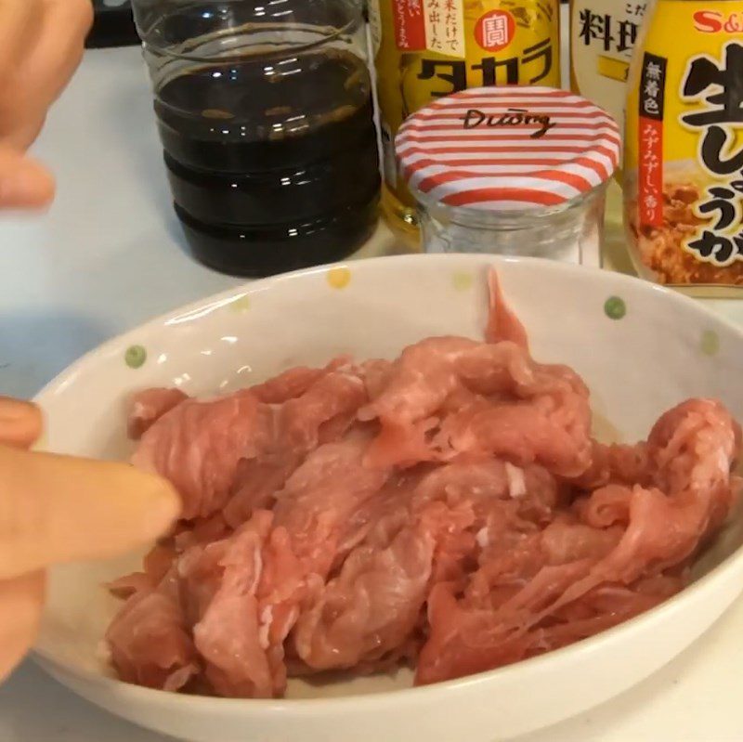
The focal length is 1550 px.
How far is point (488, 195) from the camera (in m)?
0.477
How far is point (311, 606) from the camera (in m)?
0.401
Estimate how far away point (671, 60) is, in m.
0.485
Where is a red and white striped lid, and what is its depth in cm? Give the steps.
Location: (508, 148)
Edges: (397, 153), (619, 144)
Span in pixels = √((619 - 397)² + (153 - 144)²) = 222 px
Physical span ≈ 7.1 cm
Depth = focal length × physical span / span in pixels = 1550 × 7.1 / 222 = 49.6 cm
